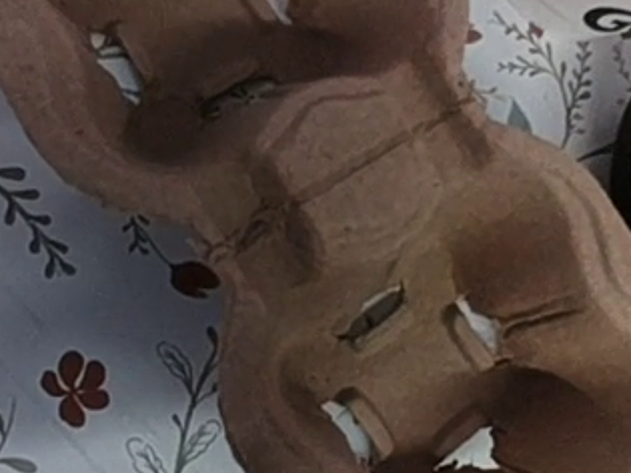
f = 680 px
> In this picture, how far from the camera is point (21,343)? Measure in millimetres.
I'd estimate 152 mm.
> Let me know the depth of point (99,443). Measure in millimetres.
About 153 mm from the camera.
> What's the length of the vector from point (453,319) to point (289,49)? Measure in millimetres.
Best guess: 84 mm.
